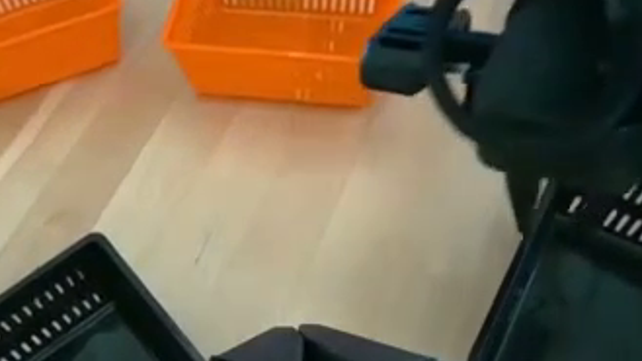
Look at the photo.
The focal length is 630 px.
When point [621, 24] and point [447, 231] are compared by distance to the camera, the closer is point [621, 24].
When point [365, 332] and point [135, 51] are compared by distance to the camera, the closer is point [365, 332].
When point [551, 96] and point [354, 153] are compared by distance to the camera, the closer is point [551, 96].
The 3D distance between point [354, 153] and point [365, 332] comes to 140 mm.
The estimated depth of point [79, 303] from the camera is 361 mm.
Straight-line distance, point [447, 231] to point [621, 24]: 216 mm.
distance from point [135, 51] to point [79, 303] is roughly 240 mm
